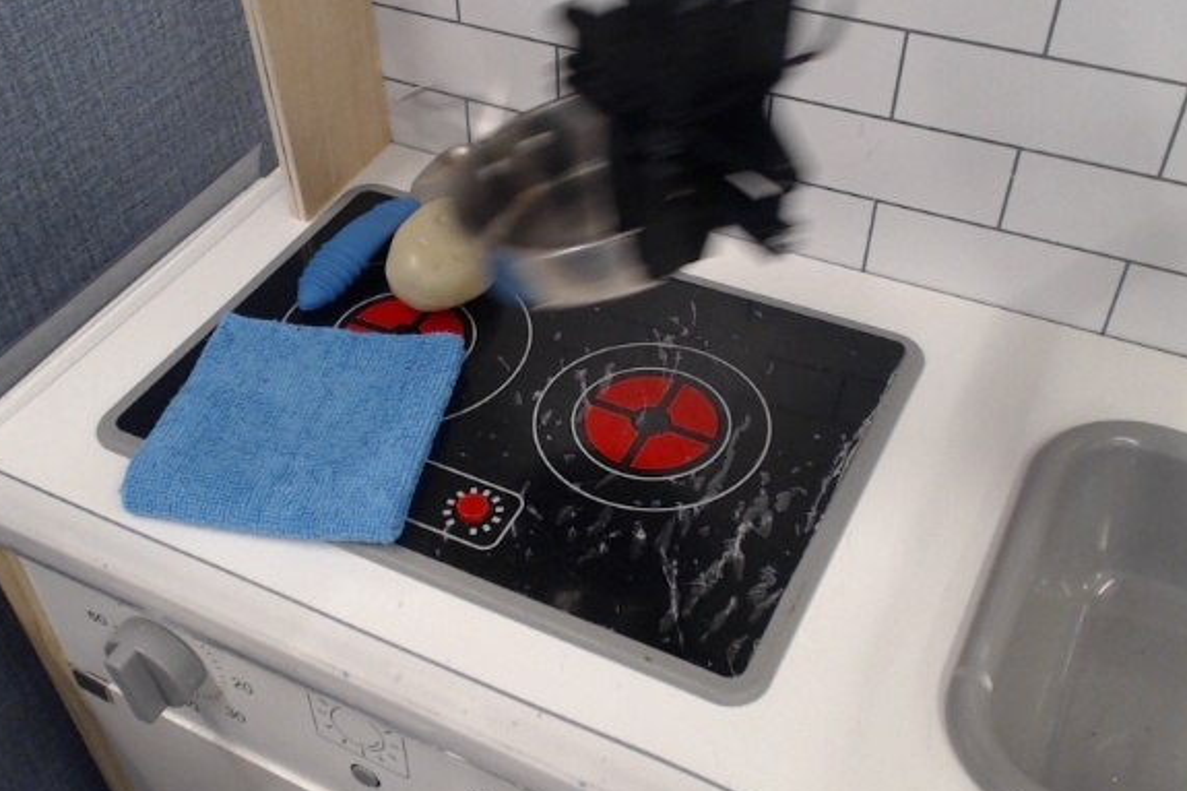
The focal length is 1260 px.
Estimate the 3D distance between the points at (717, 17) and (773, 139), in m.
0.037
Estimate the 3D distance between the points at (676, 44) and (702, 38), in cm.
0.8
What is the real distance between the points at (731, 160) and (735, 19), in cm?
3.8
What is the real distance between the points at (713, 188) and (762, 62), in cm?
3.8
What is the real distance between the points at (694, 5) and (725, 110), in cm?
3.8
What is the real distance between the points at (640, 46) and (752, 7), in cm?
3.2
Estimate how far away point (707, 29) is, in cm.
33.8
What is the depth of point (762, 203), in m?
0.350
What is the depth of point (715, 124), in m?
0.355
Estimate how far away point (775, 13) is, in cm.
35.0
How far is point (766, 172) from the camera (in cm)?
34.2
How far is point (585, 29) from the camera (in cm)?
38.4
